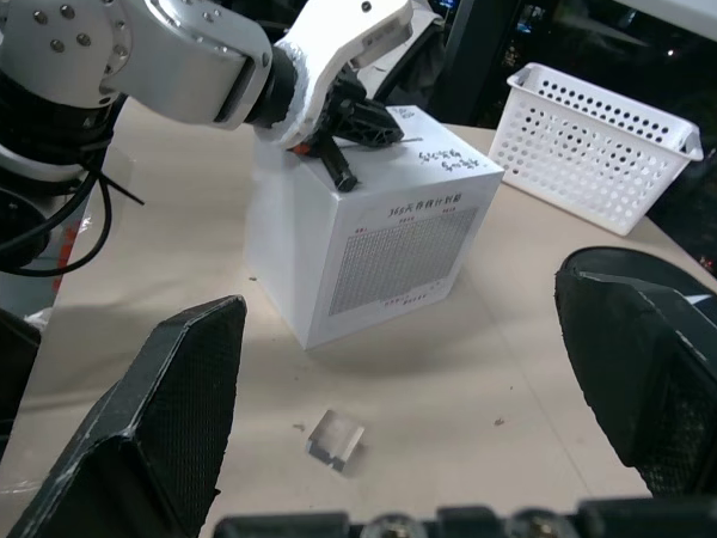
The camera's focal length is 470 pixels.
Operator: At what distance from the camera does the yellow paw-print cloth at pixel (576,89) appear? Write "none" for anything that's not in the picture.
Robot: none
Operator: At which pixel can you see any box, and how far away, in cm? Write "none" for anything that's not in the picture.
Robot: (369,240), 35.0 cm
